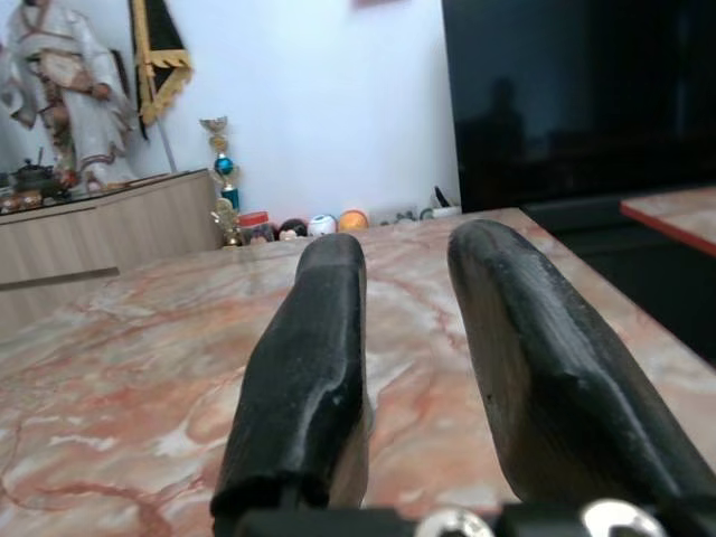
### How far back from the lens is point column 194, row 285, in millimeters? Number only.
796

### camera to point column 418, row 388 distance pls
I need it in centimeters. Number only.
37.5

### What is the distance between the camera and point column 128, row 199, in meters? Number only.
1.149

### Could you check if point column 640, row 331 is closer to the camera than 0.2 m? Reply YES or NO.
NO

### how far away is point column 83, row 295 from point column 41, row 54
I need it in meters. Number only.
0.859

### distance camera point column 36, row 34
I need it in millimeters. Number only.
1270

